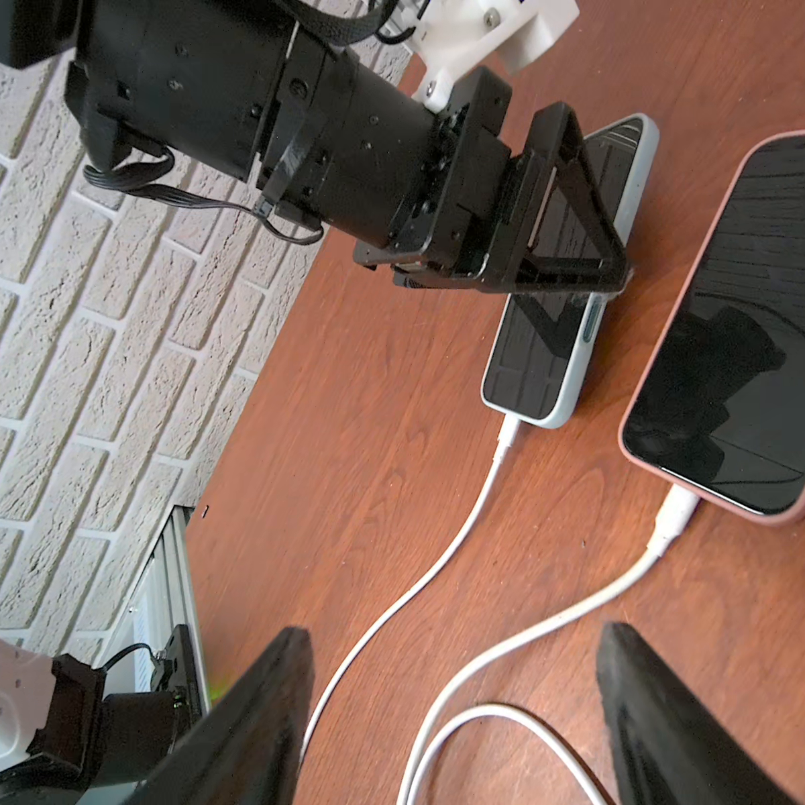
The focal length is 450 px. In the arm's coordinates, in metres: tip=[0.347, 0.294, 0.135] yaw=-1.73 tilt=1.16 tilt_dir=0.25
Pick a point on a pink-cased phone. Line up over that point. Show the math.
Pink-cased phone: pixel (798, 312)
Going straight down, the gripper lands at: (673, 668)
Error right in the image ≈ 0.078 m
Error up in the image ≈ 0.109 m
Image right, in the arm's axes = (cos(yaw), sin(yaw)) = (cos(-1.73), sin(-1.73)) = (-0.159, -0.987)
Image up, in the arm's axes = (-sin(yaw), cos(yaw)) = (0.987, -0.159)
Move = error right * image right + error up * image up = 0.078 * (-0.159, -0.987) + 0.109 * (0.987, -0.159) = (0.095, -0.094) m
Goal = tip + move = (0.347, 0.294) + (0.095, -0.094) = (0.442, 0.200) m
Length of the move = sqrt(0.095^2 + (-0.094)^2) = 0.134 m
Lined up already (within 0.02 m)? 0.134 >= 0.02, so no
